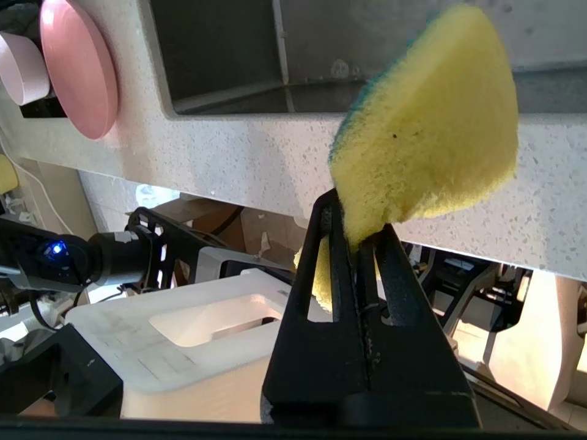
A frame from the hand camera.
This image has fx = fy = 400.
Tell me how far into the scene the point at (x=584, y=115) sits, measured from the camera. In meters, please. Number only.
0.222
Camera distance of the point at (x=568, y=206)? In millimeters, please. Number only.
236
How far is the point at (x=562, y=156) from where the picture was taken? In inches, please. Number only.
9.0
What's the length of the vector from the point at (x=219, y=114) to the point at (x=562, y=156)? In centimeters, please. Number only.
35.1
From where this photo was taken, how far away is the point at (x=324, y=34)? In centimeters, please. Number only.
57.1
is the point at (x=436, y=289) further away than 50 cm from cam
yes
